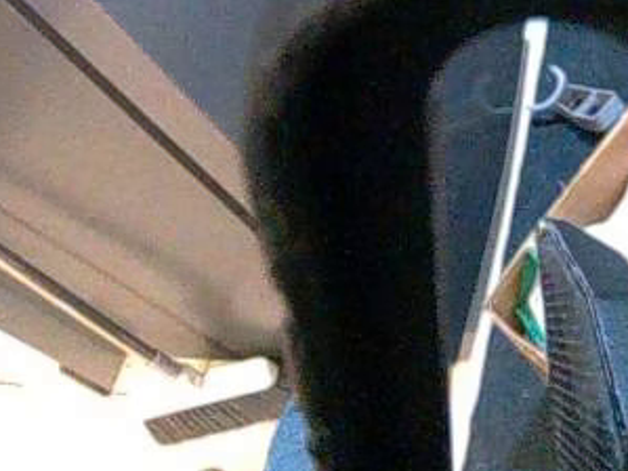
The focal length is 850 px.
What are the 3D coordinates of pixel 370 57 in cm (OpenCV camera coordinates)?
(0.3, -0.9, 4.3)

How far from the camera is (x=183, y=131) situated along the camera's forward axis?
60.0 cm

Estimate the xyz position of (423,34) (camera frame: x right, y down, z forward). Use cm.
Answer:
(0.6, -1.0, 4.2)

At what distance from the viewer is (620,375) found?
3.05 inches

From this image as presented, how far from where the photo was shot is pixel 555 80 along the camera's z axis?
1029 millimetres

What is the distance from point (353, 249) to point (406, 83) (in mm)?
11

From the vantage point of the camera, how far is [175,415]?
1.00 metres

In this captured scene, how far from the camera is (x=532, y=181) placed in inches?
38.43

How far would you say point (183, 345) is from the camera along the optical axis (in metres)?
0.98

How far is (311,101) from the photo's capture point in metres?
0.04

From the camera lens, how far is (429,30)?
42 mm

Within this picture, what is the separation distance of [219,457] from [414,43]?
1028mm

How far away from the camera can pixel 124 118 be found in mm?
574

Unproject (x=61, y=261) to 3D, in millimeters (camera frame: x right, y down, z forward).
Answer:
(-236, 22, 846)
